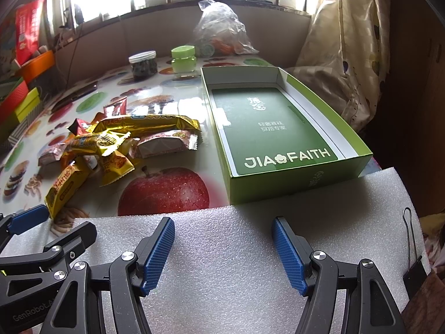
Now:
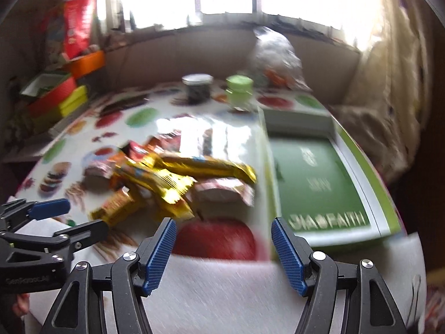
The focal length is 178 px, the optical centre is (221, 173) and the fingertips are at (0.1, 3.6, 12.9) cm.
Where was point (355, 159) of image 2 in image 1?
[310, 102]
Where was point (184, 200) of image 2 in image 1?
[126, 156]
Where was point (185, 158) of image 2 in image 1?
[125, 117]
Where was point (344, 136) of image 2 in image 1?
[294, 82]
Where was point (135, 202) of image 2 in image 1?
[81, 171]
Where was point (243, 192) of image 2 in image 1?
[184, 137]
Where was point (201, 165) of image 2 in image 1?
[142, 122]
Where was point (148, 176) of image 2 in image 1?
[89, 140]
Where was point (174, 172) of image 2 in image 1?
[115, 131]
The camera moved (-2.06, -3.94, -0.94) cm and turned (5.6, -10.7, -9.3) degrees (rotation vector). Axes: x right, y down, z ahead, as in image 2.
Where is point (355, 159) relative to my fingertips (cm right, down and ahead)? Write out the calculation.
In image 1: (310, 102)
Lens distortion: too large to triangulate
Estimated depth ~ 21.1 cm
Right of the camera ~ 20.0 cm
Down from the camera ~ -2.2 cm
From the fingertips = (right, down, depth) - fingertips = (20.0, -2.2, 21.1) - (0.1, 3.6, 12.9) = (19.9, -5.8, 8.2) cm
Is that point where the fingertips would close? no
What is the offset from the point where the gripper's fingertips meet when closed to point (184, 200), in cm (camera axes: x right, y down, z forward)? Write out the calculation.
In image 1: (126, 156)
Lens distortion: large, but it mostly cancels out here
Corrected for the turn = (126, 156) rotated by (-5.6, 10.7, 9.3) degrees = (168, 163)
Disparity in y = 163 - 200 = -37 px
Pixels from centre = 163 - 173 = -10 px
Depth = (focal length * move down - pixels from centre * move ahead) / disparity = (178 * (-3.94) - (-10) * (-0.94)) / (-37) = (-701.32 - 9.4) / (-37) = -710.72 / (-37) = 19.2 cm
Right of the camera = (x - centre x) * depth / focal length = (184 - 221) * 19.2 / 178 = -4.0 cm
Down from the camera = (y - centre y) * depth / focal length = (200 - 173) * 19.2 / 178 = 2.9 cm
From the fingertips = (right, down, depth) - fingertips = (-4.0, 2.9, 19.2) - (0.1, 3.6, 12.9) = (-4.1, -0.7, 6.3) cm
Is that point where the fingertips would close? no
